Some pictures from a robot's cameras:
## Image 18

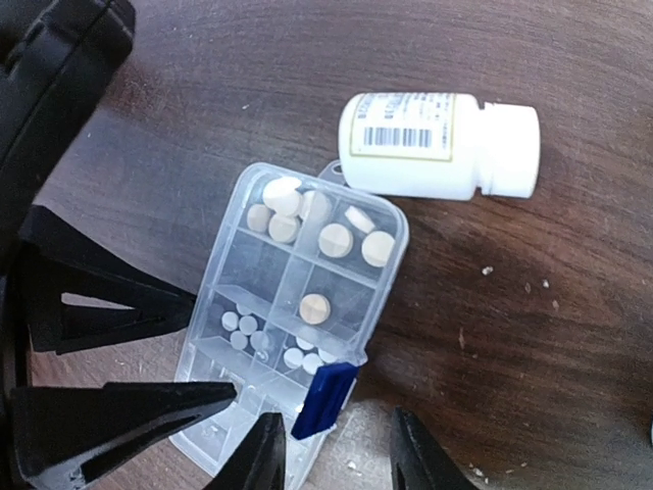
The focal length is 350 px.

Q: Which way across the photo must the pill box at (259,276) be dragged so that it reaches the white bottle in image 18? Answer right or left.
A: Right.
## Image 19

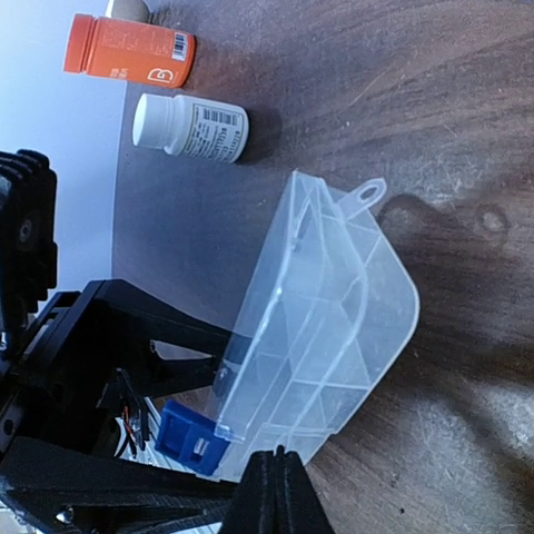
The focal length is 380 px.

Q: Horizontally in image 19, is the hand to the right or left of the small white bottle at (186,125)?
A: Right.
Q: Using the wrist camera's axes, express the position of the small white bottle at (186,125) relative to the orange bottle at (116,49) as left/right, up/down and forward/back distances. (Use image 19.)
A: 3.1 inches to the right, 3.9 inches down, 2.6 inches back.
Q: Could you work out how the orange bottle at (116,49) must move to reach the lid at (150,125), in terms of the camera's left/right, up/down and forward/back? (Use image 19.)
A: 2.4 inches to the right, 3.9 inches down, 2.9 inches back.
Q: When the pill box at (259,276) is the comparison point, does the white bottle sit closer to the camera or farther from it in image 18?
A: Closer.
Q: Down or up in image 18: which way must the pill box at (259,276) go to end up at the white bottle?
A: Up.
